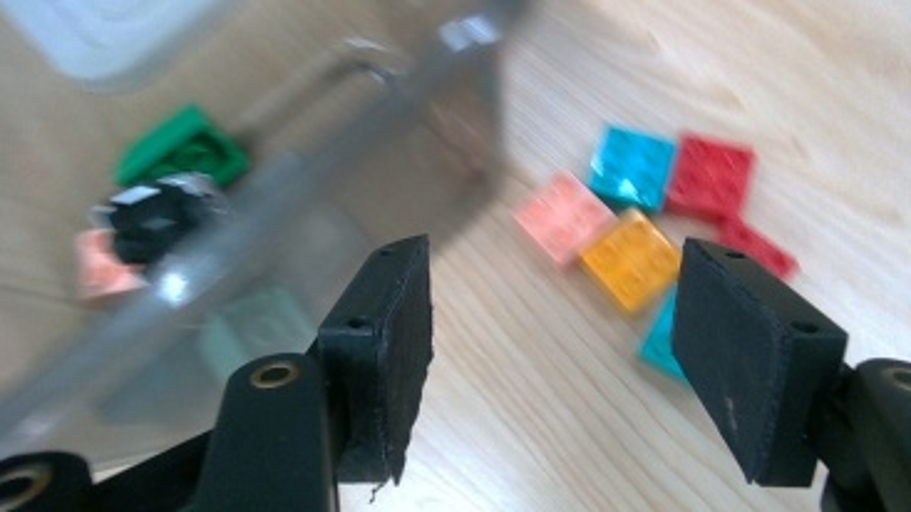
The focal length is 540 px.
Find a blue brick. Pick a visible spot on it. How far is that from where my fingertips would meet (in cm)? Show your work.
Where the fingertips would meet: at (543, 286), depth ≈ 11.2 cm
Blue brick: at (634, 157), depth ≈ 23.1 cm
Ahead = object depth − fingertip depth = 23.1 − 11.2 = 11.9 cm
Right of the fingertips ≈ 4.8 cm
Down from the fingertips ≈ -4.8 cm
Distance = √(ahead² + right² + down²) = √(11.9² + 4.8² + (-4.8)²) = 13.7 cm
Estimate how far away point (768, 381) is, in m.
0.074
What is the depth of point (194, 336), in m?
0.251
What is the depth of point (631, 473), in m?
0.212
